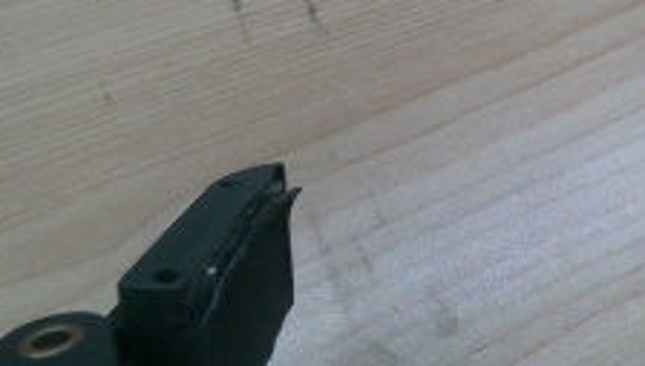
> The point at (289,1) is how far from the camera, in centimeters? Leave out the unit.
19.7
> In this picture, how far from the camera is the point at (240,226), in centimeters? Leave out the unit.
8.6
> Say whether the point at (260,162) sits closer to the lens than the point at (603,272) does.
No.
> Judge whether the point at (516,220) lies more than 30 centimetres away from the camera.
No.
> Straight-line distance, the point at (289,1) to the point at (603,272), in centimeters? Leave out the unit.
12.2
> What's the z-distance of the point at (462,214) from the camera, in centimeters? Leave out the unit.
16.1
> Distance of the point at (441,76) from the lens, in centimeters? Leave out the unit.
17.8
> Distance of the point at (462,214) relative to the point at (441,76), in centimeters? Leave out the unit.
4.3
